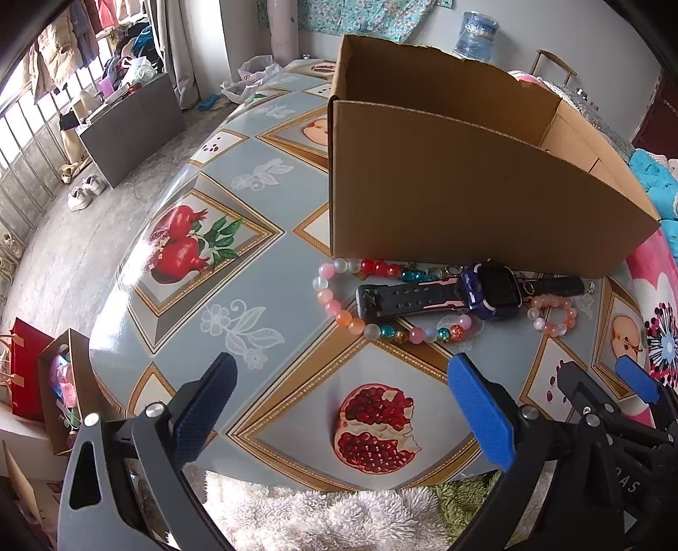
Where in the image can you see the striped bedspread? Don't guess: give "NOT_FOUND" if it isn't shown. NOT_FOUND
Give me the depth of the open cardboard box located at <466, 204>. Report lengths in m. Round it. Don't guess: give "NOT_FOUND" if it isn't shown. 0.12
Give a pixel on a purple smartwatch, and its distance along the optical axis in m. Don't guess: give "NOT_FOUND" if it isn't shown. <492, 290>, 0.15 m
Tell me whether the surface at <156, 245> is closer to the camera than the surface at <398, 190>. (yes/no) no
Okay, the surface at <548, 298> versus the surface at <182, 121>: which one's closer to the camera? surface at <548, 298>
